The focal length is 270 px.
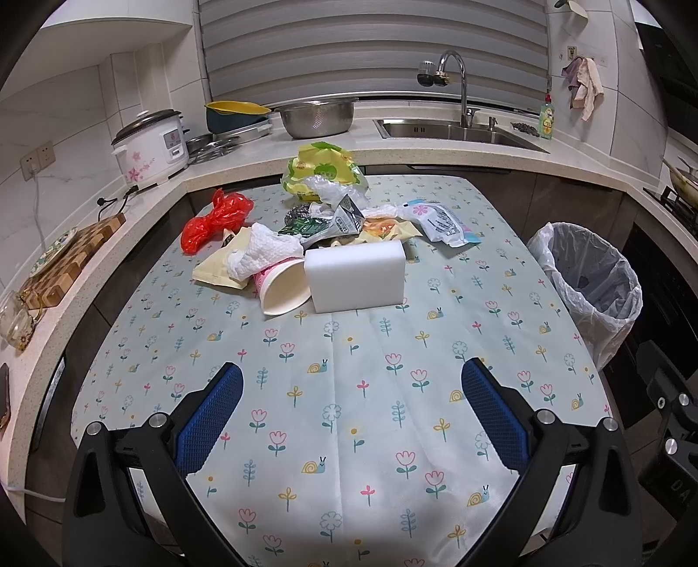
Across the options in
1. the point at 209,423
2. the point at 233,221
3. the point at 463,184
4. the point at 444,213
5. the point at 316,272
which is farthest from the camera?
the point at 463,184

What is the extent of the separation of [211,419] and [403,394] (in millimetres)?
180

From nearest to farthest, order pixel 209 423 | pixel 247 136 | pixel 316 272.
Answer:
pixel 209 423 → pixel 316 272 → pixel 247 136

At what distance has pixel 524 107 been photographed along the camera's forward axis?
3.018ft

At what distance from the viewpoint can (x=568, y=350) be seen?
0.220 m

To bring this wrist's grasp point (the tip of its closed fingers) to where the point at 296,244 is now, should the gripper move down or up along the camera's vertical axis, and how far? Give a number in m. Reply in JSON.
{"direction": "up", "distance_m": 0.079}

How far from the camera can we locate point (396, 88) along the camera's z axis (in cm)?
94.1

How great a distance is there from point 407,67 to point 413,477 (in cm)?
130.4

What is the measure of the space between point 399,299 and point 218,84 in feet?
4.218

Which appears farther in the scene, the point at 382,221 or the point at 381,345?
the point at 382,221

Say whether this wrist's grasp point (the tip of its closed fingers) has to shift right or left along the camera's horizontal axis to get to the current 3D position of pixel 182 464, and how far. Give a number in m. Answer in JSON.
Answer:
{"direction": "left", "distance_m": 0.049}

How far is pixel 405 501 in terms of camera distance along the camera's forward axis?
0.150m

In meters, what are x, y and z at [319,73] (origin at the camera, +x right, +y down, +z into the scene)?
(-0.132, -0.902, 0.891)

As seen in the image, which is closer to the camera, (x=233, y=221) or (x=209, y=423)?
(x=209, y=423)

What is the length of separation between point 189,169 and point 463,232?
2.715 feet

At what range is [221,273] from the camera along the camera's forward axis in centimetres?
35.3

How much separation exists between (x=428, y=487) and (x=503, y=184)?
2.429 ft

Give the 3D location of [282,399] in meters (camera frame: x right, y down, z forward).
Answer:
(-0.063, 0.108, 0.227)

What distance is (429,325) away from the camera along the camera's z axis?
27.5 cm

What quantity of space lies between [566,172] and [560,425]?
2.834 feet

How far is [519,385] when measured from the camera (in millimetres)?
206

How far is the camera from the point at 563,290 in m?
0.292

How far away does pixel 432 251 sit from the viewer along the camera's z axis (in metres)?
0.371

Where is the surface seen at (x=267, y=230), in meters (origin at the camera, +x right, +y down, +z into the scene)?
(-0.095, -0.061, 0.295)

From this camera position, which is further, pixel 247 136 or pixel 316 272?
pixel 247 136

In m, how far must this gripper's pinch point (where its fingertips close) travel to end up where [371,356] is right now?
0.131

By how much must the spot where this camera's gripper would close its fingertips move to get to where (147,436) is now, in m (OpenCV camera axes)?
(-0.061, 0.012, -0.077)
